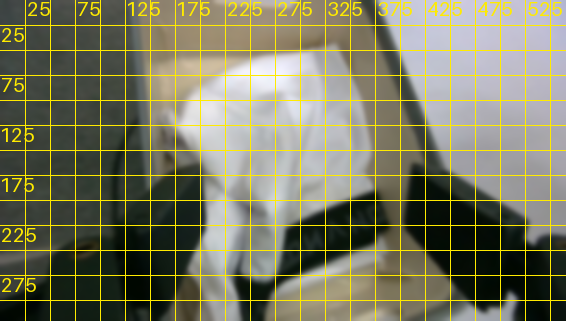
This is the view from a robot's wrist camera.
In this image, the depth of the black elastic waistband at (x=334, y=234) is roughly 245 mm.
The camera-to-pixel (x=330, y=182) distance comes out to 264 mm.
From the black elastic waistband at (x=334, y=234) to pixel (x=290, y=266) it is 47 mm.
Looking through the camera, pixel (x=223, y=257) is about 205 mm away.
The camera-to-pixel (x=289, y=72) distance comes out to 285 mm.
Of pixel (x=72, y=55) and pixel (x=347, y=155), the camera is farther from pixel (x=72, y=55).
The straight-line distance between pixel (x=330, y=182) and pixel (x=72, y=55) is 969 mm.
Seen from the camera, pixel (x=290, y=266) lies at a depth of 226 mm.
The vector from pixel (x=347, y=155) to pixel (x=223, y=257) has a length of 145 mm.
